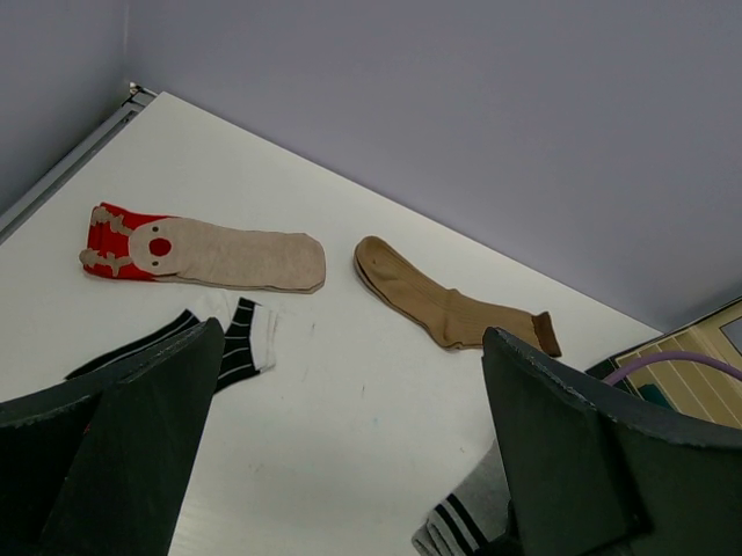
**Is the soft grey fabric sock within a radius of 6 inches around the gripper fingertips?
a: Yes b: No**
b

